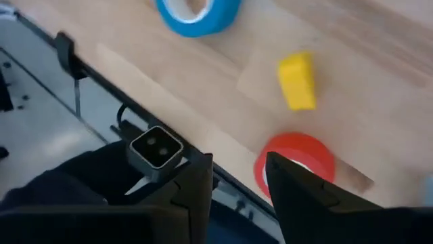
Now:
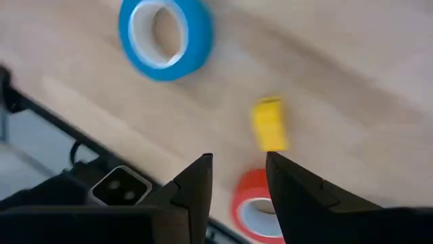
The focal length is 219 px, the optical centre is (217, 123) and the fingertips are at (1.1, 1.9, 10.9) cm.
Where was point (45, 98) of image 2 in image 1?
[100, 65]
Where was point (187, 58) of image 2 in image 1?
[214, 13]
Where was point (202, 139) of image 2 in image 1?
[231, 101]
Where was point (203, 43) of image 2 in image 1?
out of view
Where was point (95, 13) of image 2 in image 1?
out of view
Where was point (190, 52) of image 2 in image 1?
[218, 6]
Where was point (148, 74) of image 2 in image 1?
[175, 30]
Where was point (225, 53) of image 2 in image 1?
[255, 7]
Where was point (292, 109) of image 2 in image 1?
[325, 64]
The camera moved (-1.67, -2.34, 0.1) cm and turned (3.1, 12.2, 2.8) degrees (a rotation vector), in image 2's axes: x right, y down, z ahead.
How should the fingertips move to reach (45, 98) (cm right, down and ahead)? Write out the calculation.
Match in image 1: (100, 65)
Lens distortion: small
Without the rotation = (100, 65) rotated by (-3.1, -12.2, -2.8) degrees = (30, 77)
Disparity in y = 77 - 98 = -21 px
Pixels from centre = 77 - 123 = -46 px
Depth = (focal length × move down - pixels from centre × move ahead) / disparity = (219 × (-2.34) - (-46) × 0.1) / (-21) = (-512.46 - (-4.6)) / (-21) = -507.86 / (-21) = 24.2 cm
Right of the camera ≈ -19.3 cm
Down from the camera ≈ -2.8 cm
From the fingertips = (right, down, depth) - fingertips = (-19.3, -2.8, 24.2) - (1.1, 1.9, 10.9) = (-20.4, -4.7, 13.3) cm
Would the fingertips close on that exact spot? no
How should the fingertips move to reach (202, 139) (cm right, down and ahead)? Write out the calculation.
Match in image 1: (231, 101)
Lens distortion: small
Without the rotation = (231, 101) rotated by (-3.1, -12.2, -2.8) degrees = (183, 113)
Disparity in y = 113 - 139 = -26 px
Pixels from centre = 113 - 123 = -10 px
Depth = (focal length × move down - pixels from centre × move ahead) / disparity = (219 × (-2.34) - (-10) × 0.1) / (-26) = (-512.46 - (-1)) / (-26) = -511.46 / (-26) = 19.7 cm
Right of the camera = (x - centre x) × depth / focal length = (202 - 217) × 19.7 / 219 = -1.3 cm
Down from the camera = (y - centre y) × depth / focal length = (139 - 123) × 19.7 / 219 = 1.4 cm
From the fingertips = (right, down, depth) - fingertips = (-1.3, 1.4, 19.7) - (1.1, 1.9, 10.9) = (-2.4, -0.5, 8.8) cm
Would the fingertips close on that exact spot? no
